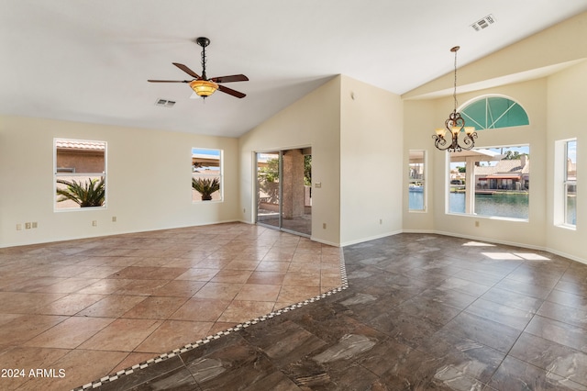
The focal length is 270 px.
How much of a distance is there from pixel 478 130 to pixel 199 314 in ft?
21.6

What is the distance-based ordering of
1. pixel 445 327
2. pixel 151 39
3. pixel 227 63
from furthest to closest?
pixel 227 63 → pixel 151 39 → pixel 445 327

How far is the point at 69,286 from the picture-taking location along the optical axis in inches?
138

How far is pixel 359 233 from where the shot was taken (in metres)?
5.85

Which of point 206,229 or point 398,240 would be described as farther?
point 206,229

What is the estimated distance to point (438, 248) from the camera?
543 centimetres

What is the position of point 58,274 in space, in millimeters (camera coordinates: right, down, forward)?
(-3405, 1148, 3920)

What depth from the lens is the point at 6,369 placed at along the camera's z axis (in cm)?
198

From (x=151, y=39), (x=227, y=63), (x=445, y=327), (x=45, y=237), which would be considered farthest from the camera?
(x=45, y=237)

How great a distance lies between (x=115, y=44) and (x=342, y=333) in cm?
457

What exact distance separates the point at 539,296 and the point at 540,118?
3.83 meters

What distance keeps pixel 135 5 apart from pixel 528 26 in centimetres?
564

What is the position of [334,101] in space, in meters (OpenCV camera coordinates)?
(0.82, -1.88, 5.41)

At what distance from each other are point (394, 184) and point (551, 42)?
11.8 ft

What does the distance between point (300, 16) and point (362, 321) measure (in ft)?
12.0

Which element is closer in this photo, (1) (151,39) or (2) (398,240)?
(1) (151,39)

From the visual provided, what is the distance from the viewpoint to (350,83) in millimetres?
5500

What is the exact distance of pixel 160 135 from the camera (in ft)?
23.6

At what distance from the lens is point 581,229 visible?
14.9 ft

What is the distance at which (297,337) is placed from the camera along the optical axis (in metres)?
2.40

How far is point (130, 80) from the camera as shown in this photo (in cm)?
471

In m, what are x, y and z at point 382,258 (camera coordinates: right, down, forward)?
(1.55, 1.10, 4.73)
